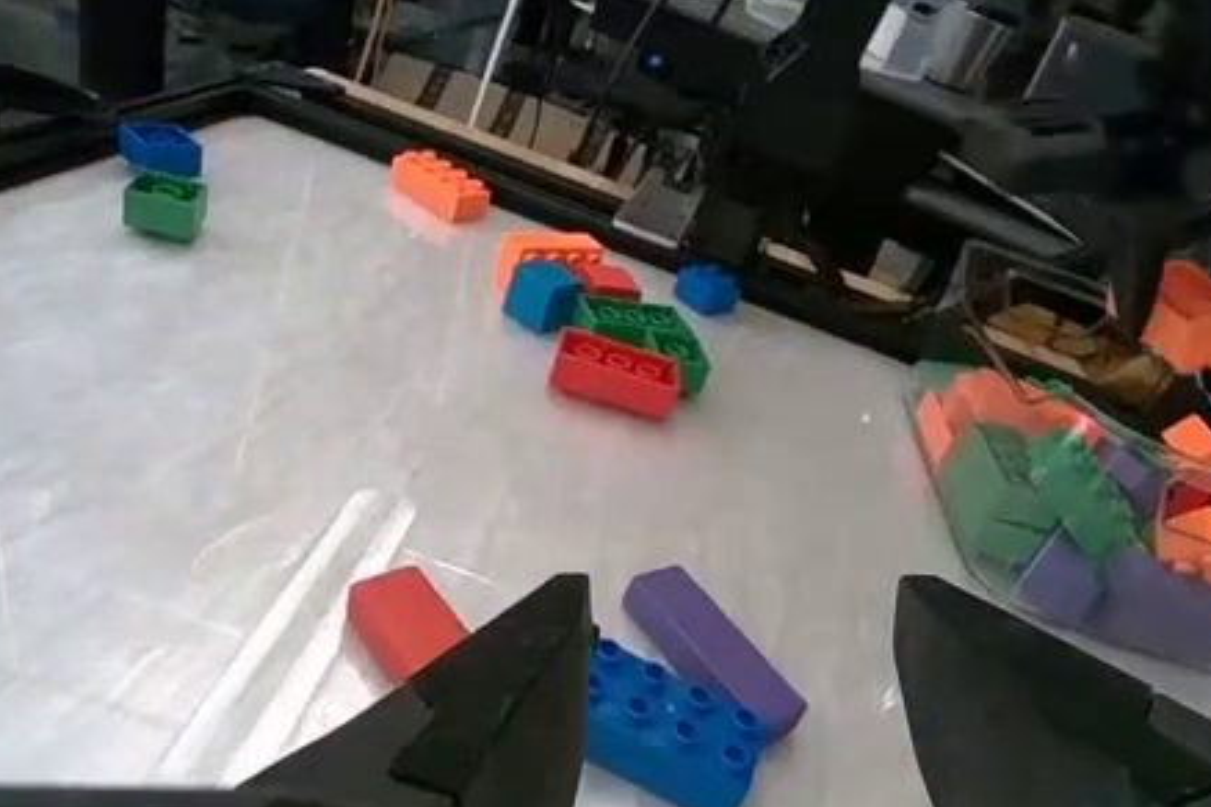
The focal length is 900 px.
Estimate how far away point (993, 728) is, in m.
0.079
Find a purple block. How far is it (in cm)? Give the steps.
Position in the image: (711, 645)
Edge pixels: (636, 576), (791, 731)
Size in the image = sqrt((791 - 636)^2 + (731 - 576)^2) = 219 px
Real size ≈ 7.8 cm
Distance from the camera = focal length * real size / size in the image = 900 * 7.8 / 219 = 32.1 cm
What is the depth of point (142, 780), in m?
0.229
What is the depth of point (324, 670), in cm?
27.5
